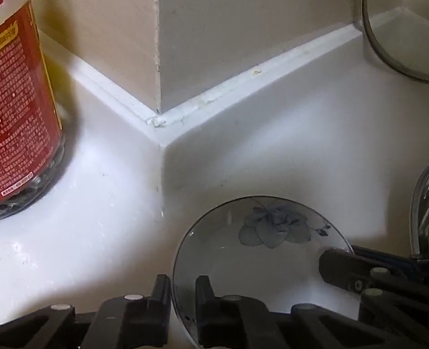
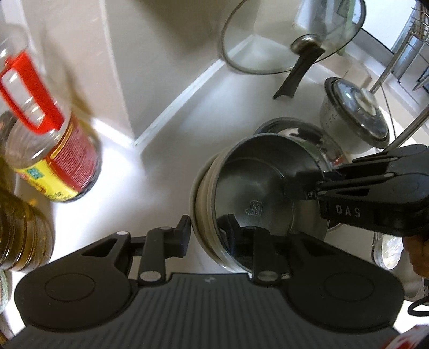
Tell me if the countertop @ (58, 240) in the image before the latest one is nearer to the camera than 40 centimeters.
Yes
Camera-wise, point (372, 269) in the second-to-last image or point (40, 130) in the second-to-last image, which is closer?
point (372, 269) in the second-to-last image
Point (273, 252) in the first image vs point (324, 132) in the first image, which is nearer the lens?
point (273, 252) in the first image
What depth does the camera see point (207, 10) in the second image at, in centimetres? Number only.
21.5
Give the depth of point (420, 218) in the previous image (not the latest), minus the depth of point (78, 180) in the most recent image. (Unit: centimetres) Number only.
-4.2
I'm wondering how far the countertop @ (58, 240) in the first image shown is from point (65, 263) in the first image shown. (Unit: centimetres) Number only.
1.7
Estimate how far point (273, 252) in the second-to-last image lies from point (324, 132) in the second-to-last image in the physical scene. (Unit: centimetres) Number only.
13.2
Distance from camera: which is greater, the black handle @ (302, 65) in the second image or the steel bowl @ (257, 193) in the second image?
black handle
